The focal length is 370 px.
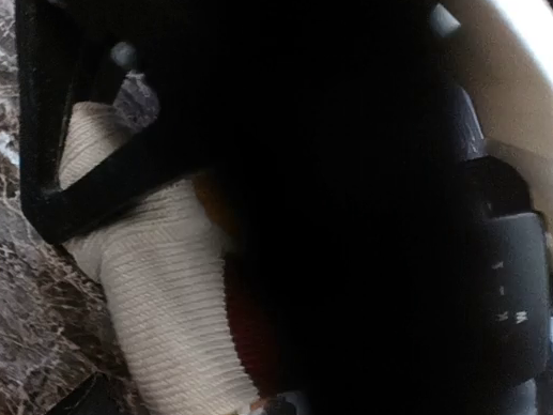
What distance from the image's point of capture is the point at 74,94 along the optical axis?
74mm

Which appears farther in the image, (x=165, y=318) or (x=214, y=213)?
(x=214, y=213)

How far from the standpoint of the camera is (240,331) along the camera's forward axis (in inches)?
3.55

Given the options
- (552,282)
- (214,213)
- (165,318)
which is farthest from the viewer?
(214,213)

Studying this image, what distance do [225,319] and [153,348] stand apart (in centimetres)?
2.1

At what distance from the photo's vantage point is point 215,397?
74mm

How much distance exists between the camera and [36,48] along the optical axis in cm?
5.9

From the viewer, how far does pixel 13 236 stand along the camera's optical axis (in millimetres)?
87

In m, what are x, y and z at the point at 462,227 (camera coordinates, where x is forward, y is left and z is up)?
(0.053, -0.030, -0.003)

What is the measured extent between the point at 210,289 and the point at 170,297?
1.2cm

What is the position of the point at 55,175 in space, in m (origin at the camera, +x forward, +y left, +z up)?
(0.077, 0.053, 0.008)

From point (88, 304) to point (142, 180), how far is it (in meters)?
0.060

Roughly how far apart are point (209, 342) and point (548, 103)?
0.082m

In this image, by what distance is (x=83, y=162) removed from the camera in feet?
0.248

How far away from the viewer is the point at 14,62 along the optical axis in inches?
3.72

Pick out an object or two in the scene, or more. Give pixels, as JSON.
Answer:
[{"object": "cream band", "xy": [165, 310]}]

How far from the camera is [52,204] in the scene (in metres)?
0.075

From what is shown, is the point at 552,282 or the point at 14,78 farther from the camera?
the point at 14,78
